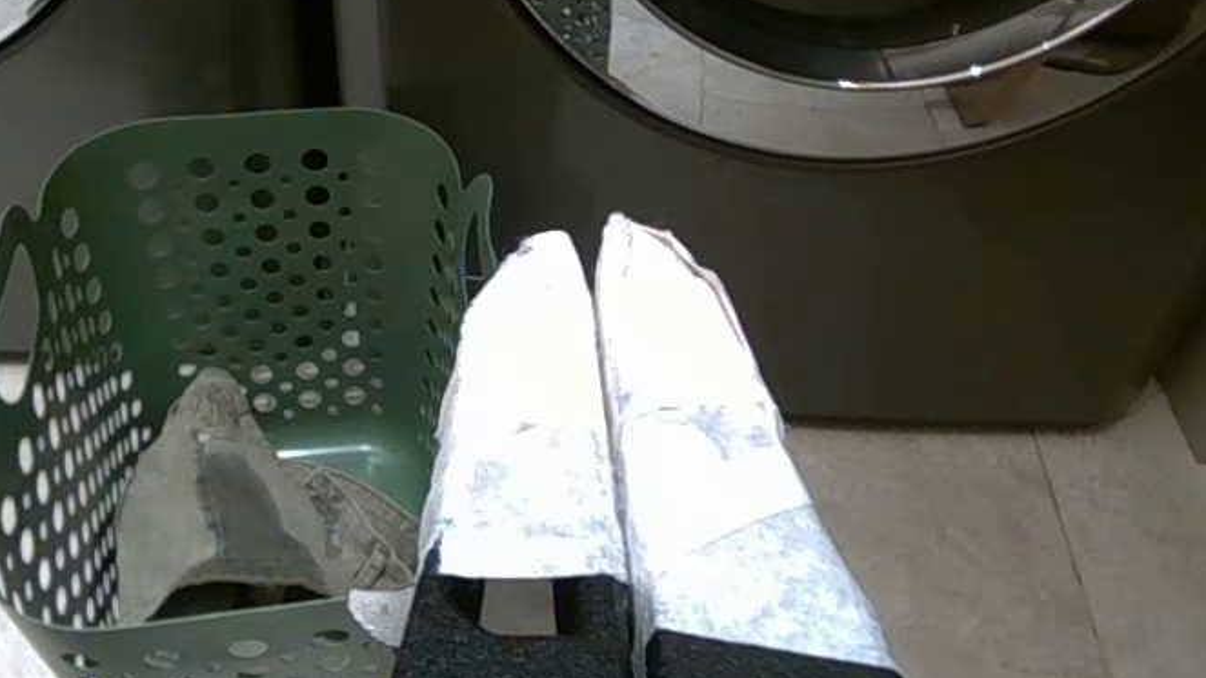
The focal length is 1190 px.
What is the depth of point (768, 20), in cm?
75.5
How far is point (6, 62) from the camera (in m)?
0.830
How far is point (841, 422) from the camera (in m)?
1.020
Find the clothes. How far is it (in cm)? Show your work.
Location: (231, 509)
Opposite edges: (123, 496), (394, 503)
Size in pixels = √((394 − 123)² + (503 − 496)²) = 271 px
Real size ≈ 18.4 cm
Distance = focal length × real size ÷ size in pixels = 1190 × 18.4 ÷ 271 = 80.8 cm
